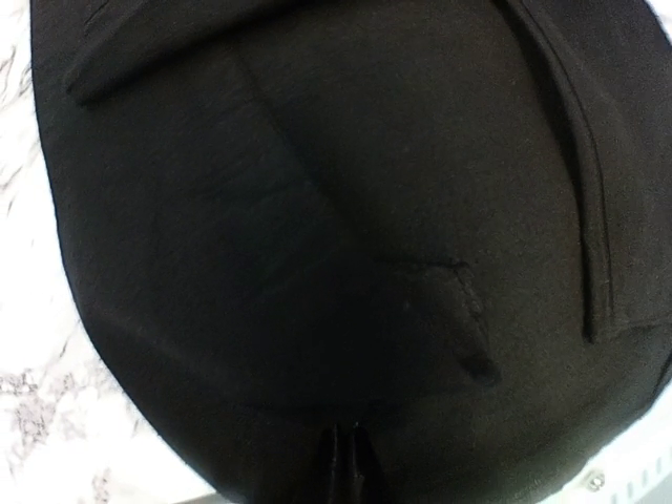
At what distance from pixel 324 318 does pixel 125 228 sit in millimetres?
75

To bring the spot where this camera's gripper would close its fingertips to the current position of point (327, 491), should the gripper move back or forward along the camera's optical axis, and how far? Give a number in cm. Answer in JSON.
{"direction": "back", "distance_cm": 3.1}

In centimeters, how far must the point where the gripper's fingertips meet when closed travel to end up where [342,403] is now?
1.5

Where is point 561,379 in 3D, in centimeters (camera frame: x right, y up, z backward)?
(7.9, -4.4, -10.6)

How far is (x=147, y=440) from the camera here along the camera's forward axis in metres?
0.113

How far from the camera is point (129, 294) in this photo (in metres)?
0.107

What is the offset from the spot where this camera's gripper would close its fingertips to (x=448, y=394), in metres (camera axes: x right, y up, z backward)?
(0.034, 0.009, -0.013)

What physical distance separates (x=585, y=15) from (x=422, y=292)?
0.135m

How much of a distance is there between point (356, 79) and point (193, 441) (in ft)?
0.450

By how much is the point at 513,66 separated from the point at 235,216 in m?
0.108

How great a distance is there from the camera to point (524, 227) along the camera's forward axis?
104 mm

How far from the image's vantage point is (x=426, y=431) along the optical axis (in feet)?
0.351

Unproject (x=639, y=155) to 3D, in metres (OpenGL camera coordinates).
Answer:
(0.118, 0.041, -0.102)

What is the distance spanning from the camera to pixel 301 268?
10.6 centimetres

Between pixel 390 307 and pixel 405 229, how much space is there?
2.4cm

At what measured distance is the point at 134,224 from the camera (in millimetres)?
106

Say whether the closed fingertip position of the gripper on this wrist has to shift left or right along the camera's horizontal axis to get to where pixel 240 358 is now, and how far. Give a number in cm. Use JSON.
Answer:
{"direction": "left", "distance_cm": 3.3}

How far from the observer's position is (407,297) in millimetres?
105

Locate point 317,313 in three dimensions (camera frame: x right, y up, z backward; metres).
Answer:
(-0.008, -0.016, -0.106)

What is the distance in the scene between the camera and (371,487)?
0.206 ft

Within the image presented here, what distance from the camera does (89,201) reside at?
107 millimetres
